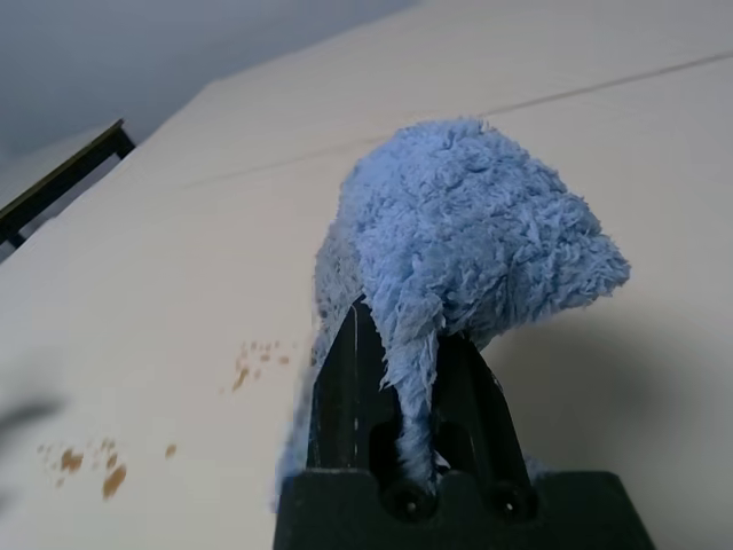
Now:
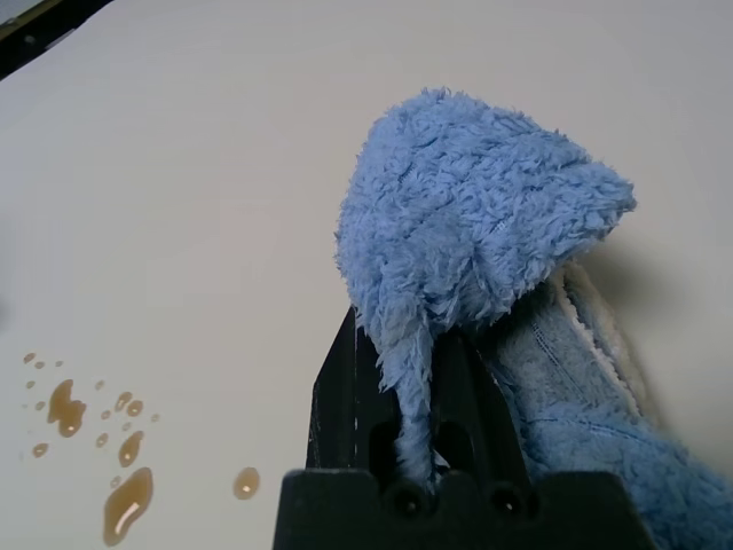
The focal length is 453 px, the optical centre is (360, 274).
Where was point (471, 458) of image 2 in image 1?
on the gripper
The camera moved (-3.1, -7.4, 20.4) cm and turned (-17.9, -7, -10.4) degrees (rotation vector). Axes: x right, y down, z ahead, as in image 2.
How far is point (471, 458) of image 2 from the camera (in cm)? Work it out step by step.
In image 1: it moves with the camera, so can't triangulate
Depth ~ 7.6 cm
